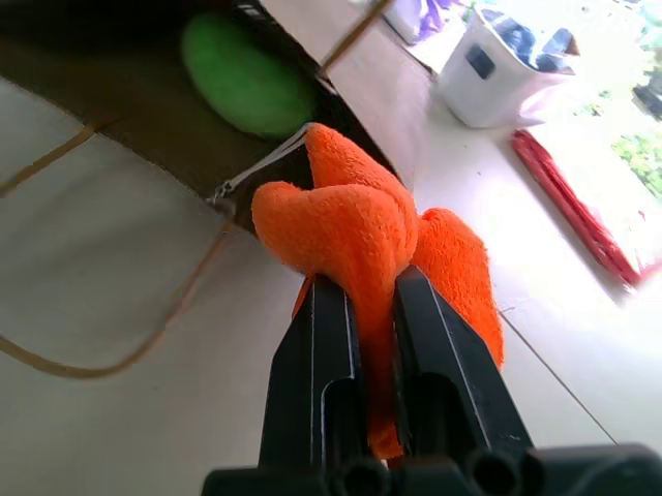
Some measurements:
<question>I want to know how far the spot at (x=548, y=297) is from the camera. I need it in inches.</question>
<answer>14.8 in</answer>
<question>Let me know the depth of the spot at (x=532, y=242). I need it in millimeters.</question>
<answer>411 mm</answer>
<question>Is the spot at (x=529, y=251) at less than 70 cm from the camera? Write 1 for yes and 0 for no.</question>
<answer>1</answer>
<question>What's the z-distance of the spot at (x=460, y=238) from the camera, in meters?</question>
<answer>0.118 m</answer>
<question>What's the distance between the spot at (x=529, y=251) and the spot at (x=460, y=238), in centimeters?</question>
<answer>32.3 cm</answer>
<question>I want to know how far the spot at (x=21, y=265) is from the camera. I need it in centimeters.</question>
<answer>18.5 cm</answer>
